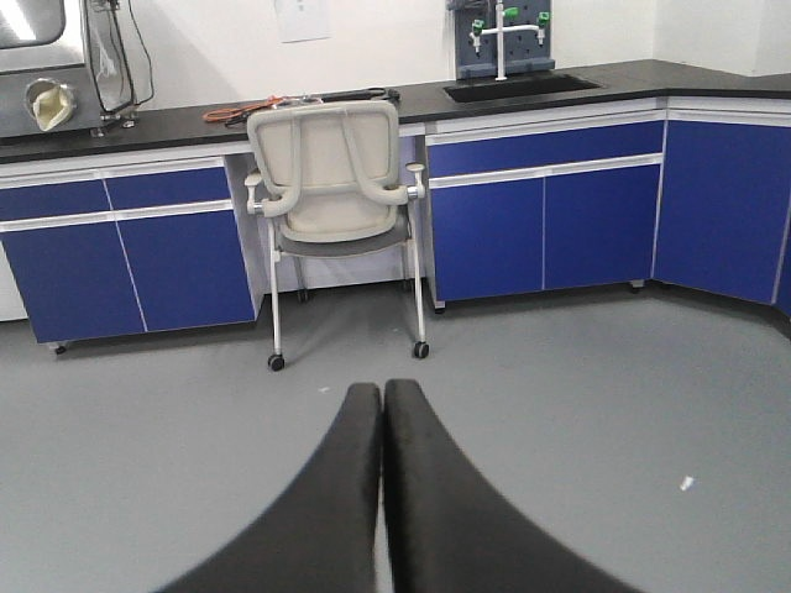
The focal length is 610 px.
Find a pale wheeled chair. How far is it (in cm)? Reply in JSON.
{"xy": [335, 185], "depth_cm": 179.3}
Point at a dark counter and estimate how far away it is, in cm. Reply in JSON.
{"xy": [643, 74], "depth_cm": 218.6}
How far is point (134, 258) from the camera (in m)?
2.08
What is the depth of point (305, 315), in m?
2.36
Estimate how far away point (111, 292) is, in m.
2.12
